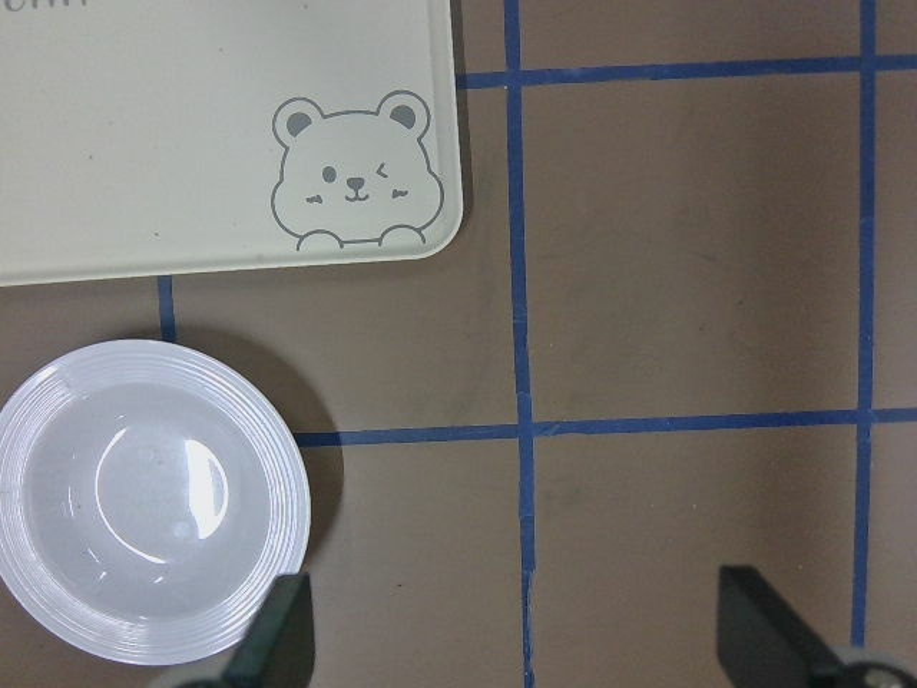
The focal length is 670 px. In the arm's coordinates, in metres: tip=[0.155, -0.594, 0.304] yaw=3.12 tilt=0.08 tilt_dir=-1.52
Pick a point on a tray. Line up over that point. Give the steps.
Tray: pixel (217, 129)
Going straight down, the gripper lands at: (482, 411)
Gap right in the image ≈ -0.175 m
Gap up in the image ≈ 0.194 m
Image right, in the arm's axes = (cos(yaw), sin(yaw)) = (cos(3.12), sin(3.12)) = (-1.000, 0.022)
Image up, in the arm's axes = (-sin(yaw), cos(yaw)) = (-0.022, -1.000)
Move = gap right × image right + gap up × image up = -0.175 × (-1.000, 0.022) + 0.194 × (-0.022, -1.000) = (0.171, -0.198) m
New position = tip + move = (0.155, -0.594) + (0.171, -0.198) = (0.326, -0.792) m
Distance to move = √(0.171² + (-0.198)²) = 0.262 m
Lined up to begin with (within 0.02 m)? 0.262 ≥ 0.02, so no
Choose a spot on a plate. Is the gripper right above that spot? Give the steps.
Plate: pixel (145, 502)
Going straight down, the gripper lands at: (482, 411)
Gap right in the image ≈ -0.241 m
Gap up in the image ≈ -0.061 m
Image right, in the arm's axes = (cos(yaw), sin(yaw)) = (cos(3.12), sin(3.12)) = (-1.000, 0.022)
Image up, in the arm's axes = (-sin(yaw), cos(yaw)) = (-0.022, -1.000)
Move = gap right × image right + gap up × image up = -0.241 × (-1.000, 0.022) + (-0.061) × (-0.022, -1.000) = (0.242, 0.056) m
New position = tip + move = (0.155, -0.594) + (0.242, 0.056) = (0.397, -0.538) m
Distance to move = √(0.242² + 0.056²) = 0.248 m
Lined up (within 0.02 m)? 0.248 ≥ 0.02, so no
